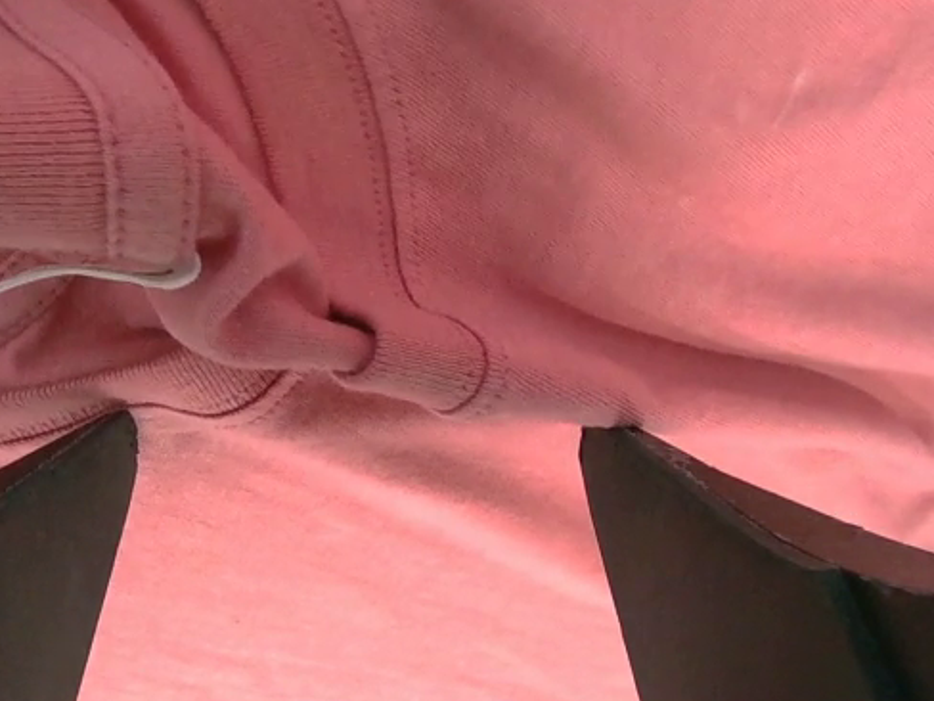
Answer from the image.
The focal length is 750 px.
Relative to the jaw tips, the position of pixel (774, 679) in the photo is lower.
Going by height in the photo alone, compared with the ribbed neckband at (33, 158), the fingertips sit lower.
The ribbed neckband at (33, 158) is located 0.078 m from the end effector's fingertips.
